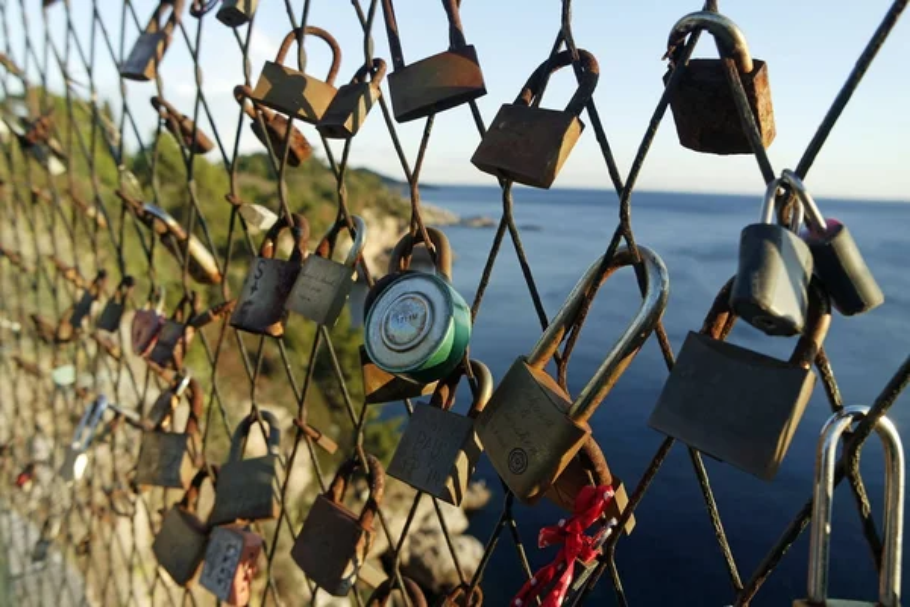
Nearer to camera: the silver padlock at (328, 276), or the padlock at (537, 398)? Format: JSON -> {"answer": "padlock"}
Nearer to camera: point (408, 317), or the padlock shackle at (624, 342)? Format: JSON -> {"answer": "padlock shackle at (624, 342)"}
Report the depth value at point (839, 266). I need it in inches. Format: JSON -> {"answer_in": 10.6}
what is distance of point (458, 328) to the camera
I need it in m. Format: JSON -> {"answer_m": 0.372}
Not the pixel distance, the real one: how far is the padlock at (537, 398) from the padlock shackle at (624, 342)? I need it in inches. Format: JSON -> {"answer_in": 1.4}
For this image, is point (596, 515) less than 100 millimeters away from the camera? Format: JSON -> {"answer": false}
